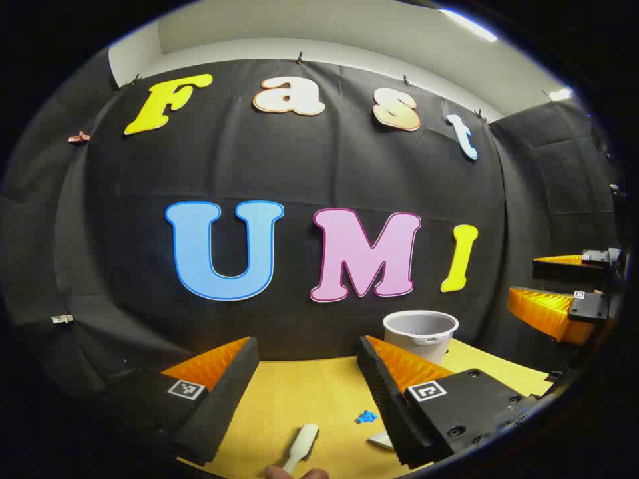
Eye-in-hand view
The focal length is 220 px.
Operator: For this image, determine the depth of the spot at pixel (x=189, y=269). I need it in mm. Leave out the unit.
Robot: 507
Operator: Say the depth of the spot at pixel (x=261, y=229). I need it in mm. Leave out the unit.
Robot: 543
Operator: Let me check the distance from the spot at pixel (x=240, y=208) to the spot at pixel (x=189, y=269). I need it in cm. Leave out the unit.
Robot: 24.4
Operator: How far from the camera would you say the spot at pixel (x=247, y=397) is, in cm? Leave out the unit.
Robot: 41.7
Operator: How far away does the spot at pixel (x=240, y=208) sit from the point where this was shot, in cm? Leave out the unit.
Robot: 52.8
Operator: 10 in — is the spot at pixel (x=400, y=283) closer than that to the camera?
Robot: nope
